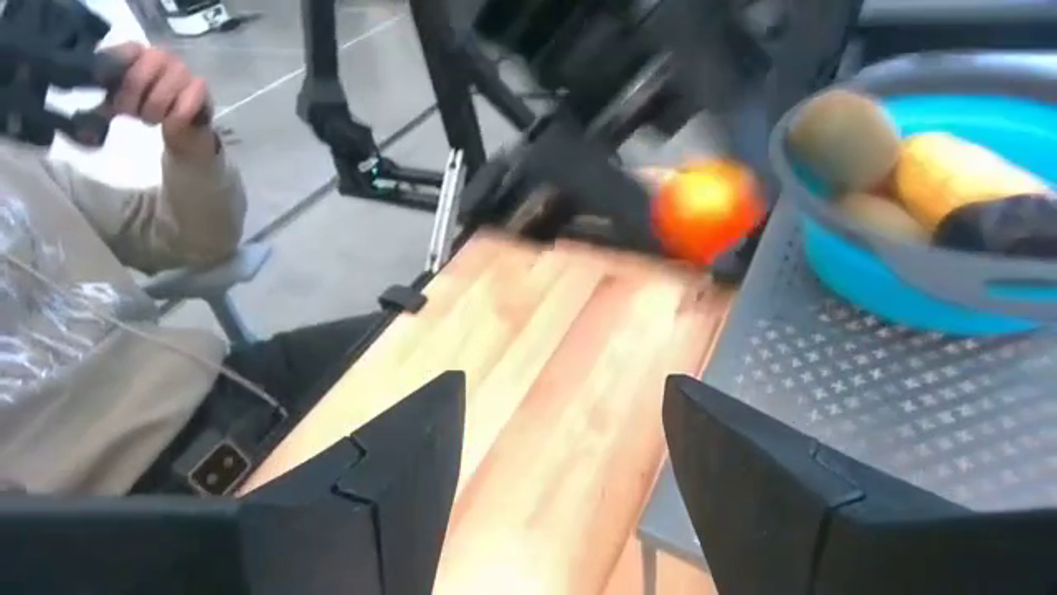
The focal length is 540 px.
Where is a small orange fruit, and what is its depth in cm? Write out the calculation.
Position in the image: (710, 207)
Edge pixels: (661, 240), (752, 175)
Size in the image = √((752 − 661)² + (240 − 175)²) = 112 px
Actual size ≈ 3.5 cm
Depth = focal length × actual size ÷ size in the image = 540 × 3.5 ÷ 112 = 16.9 cm
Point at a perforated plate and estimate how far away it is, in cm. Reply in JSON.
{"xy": [930, 404], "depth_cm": 26.7}
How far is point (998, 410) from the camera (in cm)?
25.8
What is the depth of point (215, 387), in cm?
76.8
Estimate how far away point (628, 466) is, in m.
0.438
